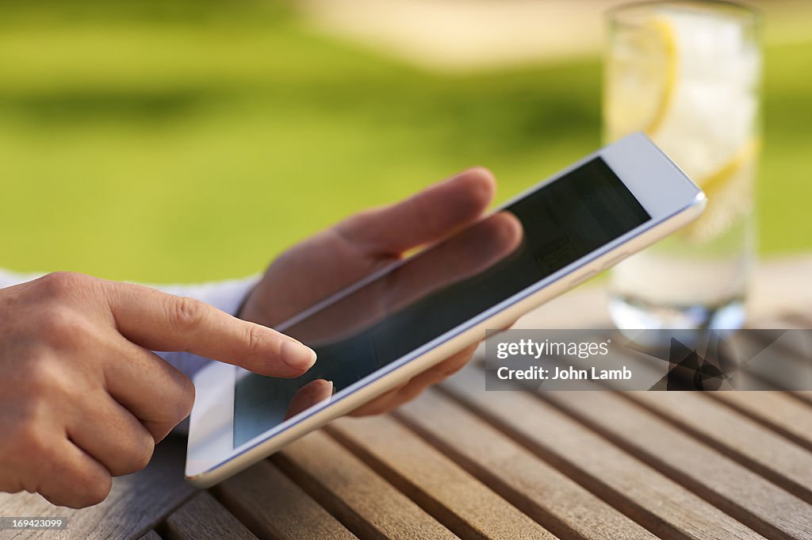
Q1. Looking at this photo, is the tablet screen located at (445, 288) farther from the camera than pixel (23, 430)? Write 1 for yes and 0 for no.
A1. 1

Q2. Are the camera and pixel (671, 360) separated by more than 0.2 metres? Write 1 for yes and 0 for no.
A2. 1

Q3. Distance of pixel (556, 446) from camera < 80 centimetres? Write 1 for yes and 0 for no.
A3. 1

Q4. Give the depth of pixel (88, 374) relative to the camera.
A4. 15.2 inches

